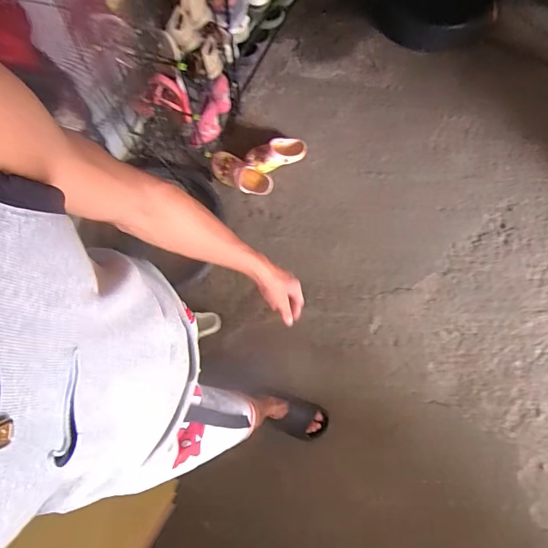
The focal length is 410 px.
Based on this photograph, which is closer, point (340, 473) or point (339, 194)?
point (340, 473)

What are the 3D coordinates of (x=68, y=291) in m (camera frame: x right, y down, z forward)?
(-0.127, 0.011, 0.256)

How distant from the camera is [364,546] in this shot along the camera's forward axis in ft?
4.251

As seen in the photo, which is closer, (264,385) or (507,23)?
(264,385)

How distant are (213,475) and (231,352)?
0.399 metres

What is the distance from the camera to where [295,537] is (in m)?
1.302

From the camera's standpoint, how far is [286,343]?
4.752 feet

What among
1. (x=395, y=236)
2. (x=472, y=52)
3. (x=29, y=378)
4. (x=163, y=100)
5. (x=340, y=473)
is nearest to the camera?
(x=29, y=378)

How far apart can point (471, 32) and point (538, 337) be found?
1246mm

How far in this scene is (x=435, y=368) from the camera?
1.406 m

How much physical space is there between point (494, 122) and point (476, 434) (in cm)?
118.6

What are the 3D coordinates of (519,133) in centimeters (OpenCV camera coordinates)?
(97.4, -55.9, 164.4)

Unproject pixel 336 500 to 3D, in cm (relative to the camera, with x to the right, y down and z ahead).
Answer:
(20.0, 72.5, 132.8)

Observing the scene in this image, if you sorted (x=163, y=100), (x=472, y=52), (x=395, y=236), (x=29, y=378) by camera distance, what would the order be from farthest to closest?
(x=472, y=52)
(x=395, y=236)
(x=163, y=100)
(x=29, y=378)

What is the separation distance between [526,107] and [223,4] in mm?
1262

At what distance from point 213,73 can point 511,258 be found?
121.3 centimetres

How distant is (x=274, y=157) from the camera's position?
5.105 feet

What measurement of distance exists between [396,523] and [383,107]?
149.8cm

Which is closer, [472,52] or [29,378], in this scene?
[29,378]

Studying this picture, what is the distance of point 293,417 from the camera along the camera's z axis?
1.350m

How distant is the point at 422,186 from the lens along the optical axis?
1582 mm

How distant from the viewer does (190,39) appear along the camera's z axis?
101.1 cm

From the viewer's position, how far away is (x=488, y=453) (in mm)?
1345
